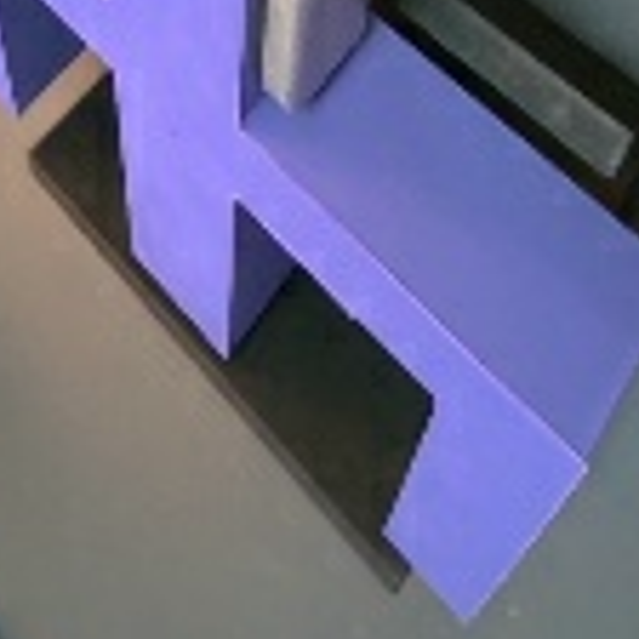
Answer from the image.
the point at (567, 271) z-depth: 14.1 cm
the point at (567, 271) → the point at (122, 105) length: 8.4 cm
the point at (265, 236) to the point at (276, 356) dist: 3.1 cm
the point at (447, 276) / the point at (48, 630) distance: 21.5 cm
depth reading for the point at (447, 276): 13.8 cm
the point at (265, 236) depth value: 18.4 cm
greater camera distance (the point at (607, 19), the point at (48, 630)): The point at (48, 630)
